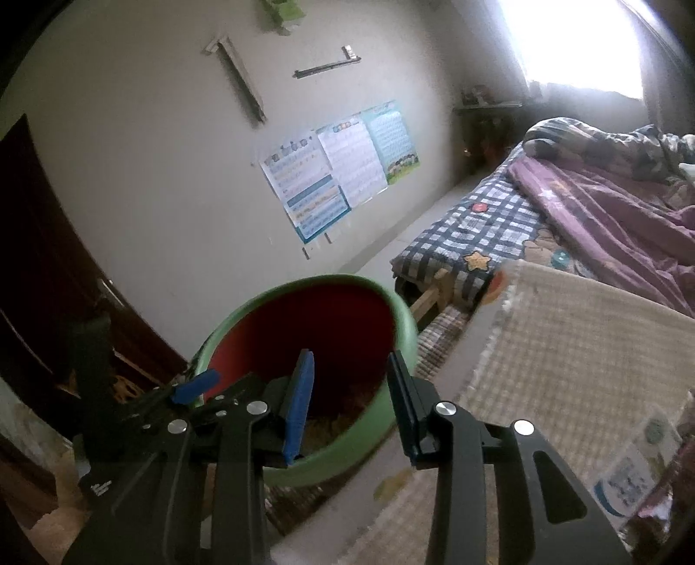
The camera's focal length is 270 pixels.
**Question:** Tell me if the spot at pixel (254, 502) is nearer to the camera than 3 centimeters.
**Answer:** No.

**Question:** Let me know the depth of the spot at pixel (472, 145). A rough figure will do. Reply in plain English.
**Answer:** About 224 centimeters from the camera.

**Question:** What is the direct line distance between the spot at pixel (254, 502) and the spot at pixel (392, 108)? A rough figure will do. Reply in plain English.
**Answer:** ~213 centimeters

